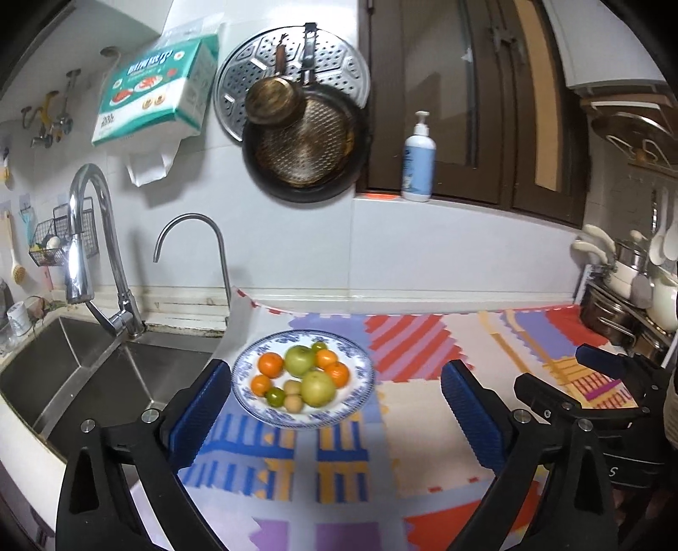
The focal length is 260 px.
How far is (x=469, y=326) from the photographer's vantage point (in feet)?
1.697

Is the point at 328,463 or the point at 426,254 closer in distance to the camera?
the point at 328,463

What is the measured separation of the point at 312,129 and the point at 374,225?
0.214 m

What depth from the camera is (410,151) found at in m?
0.436

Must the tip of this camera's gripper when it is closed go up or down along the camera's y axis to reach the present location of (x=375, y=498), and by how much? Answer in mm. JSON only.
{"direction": "down", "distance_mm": 187}

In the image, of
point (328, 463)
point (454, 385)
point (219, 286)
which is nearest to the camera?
point (454, 385)

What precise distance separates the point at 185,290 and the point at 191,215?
0.845 ft

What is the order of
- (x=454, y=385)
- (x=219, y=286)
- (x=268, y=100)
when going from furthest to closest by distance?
(x=219, y=286), (x=268, y=100), (x=454, y=385)

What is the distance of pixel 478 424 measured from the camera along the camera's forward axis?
7.1 centimetres

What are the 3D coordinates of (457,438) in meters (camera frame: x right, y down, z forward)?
(0.157, 0.195, 0.272)

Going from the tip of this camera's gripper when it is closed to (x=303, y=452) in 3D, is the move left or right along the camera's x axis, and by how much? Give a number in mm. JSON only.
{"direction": "left", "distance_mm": 38}

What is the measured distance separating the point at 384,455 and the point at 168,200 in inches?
23.26

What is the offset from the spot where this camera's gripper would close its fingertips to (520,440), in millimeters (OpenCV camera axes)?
(54, 10, -79)

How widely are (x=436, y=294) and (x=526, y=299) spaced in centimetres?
27.9

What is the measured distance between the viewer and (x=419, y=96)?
441 mm

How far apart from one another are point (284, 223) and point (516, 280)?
0.563 m

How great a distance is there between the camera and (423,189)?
0.463 meters

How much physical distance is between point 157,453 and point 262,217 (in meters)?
0.469

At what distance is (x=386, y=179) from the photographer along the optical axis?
51.0 cm

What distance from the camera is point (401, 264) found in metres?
0.519

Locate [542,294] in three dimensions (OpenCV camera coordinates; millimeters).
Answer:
(572, 19, 558)

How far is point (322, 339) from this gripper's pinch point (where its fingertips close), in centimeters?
33.7

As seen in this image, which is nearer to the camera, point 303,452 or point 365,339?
point 303,452

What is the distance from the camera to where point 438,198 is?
0.526 meters

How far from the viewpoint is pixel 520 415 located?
0.062 meters

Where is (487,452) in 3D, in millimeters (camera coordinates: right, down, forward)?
(49, 53, 61)

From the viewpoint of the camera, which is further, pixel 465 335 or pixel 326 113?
pixel 465 335
